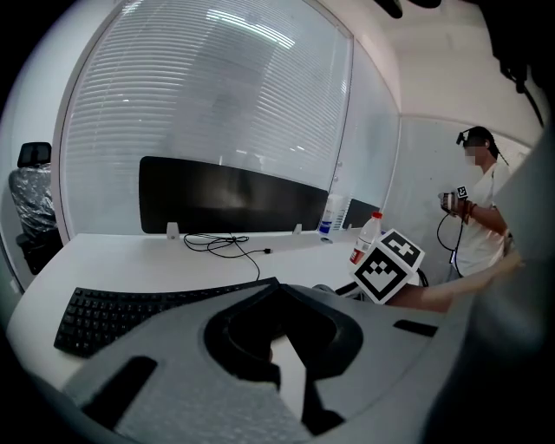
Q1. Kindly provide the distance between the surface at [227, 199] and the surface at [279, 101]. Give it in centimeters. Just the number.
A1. 46

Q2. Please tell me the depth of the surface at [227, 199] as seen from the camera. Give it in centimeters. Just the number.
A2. 43

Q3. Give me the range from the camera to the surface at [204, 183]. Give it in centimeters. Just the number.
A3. 37

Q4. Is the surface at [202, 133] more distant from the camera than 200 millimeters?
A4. Yes.

